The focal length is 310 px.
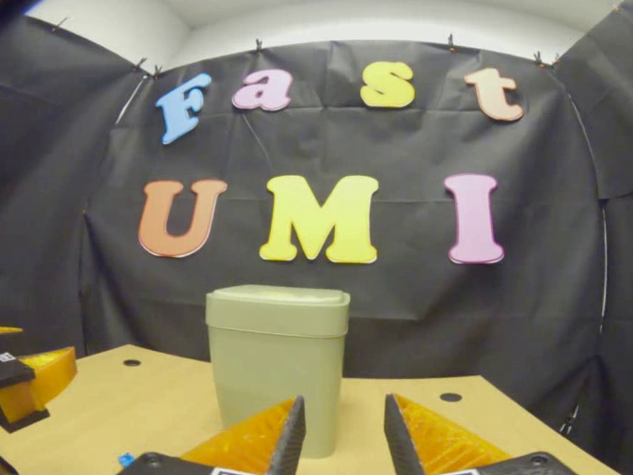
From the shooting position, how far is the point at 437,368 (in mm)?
756

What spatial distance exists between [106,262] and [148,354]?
41.0cm

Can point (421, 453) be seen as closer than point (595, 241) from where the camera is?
Yes

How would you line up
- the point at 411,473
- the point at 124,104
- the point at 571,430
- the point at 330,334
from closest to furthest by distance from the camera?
the point at 411,473
the point at 330,334
the point at 571,430
the point at 124,104

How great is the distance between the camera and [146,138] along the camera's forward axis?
1.034 meters

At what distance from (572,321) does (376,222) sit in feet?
2.403

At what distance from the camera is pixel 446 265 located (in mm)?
796

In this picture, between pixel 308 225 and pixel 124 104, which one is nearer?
pixel 308 225

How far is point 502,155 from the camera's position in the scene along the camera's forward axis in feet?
2.569

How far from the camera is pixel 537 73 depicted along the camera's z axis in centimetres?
76.1

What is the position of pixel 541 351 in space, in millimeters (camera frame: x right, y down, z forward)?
(681, 379, 657)

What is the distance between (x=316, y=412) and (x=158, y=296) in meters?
0.751

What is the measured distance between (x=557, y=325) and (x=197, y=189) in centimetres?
129.1

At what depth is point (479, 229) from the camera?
0.778m

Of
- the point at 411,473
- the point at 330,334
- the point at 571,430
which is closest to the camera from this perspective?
the point at 411,473

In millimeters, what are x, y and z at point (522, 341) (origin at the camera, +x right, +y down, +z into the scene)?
(612, 342, 686)

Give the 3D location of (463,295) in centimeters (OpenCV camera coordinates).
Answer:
(41.8, 18.4, 76.8)

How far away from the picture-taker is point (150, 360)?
0.756 meters

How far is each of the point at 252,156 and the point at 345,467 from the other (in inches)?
40.58

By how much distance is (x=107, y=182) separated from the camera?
3.205 ft

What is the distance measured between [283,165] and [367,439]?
922 mm

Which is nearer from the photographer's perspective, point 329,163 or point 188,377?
point 188,377

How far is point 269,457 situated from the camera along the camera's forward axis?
0.077m
